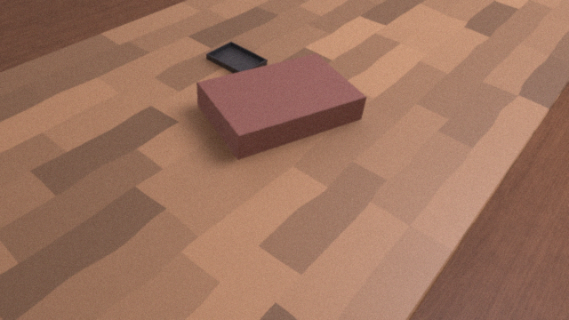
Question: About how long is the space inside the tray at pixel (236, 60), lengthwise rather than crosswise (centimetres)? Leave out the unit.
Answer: 7.7

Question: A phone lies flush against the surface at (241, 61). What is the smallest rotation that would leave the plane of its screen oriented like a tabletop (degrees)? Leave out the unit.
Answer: 0

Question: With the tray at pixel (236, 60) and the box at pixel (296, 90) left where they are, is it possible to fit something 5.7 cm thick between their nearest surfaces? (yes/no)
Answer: No

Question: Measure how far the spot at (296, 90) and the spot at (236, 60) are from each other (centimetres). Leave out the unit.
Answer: 16.2

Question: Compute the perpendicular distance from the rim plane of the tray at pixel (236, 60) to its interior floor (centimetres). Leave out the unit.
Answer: 0.8

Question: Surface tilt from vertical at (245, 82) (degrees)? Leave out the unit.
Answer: 90

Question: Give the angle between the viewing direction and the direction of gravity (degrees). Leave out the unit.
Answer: 48

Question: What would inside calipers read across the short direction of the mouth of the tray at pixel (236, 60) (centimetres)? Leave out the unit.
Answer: 5.5

